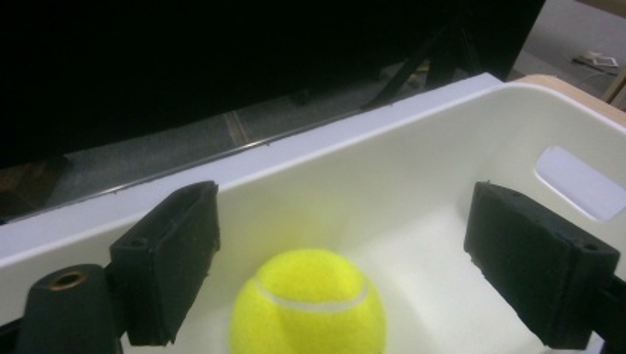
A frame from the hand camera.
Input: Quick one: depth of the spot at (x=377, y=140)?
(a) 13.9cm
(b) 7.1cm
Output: a
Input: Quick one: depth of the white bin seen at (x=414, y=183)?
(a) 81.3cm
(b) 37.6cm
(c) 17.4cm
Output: c
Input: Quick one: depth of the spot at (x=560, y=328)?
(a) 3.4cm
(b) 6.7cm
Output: b
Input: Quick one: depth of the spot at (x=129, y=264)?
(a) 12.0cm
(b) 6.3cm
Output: b
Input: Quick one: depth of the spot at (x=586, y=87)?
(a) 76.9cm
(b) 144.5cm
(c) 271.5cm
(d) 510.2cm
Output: b
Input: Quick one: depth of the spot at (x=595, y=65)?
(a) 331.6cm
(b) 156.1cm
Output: b
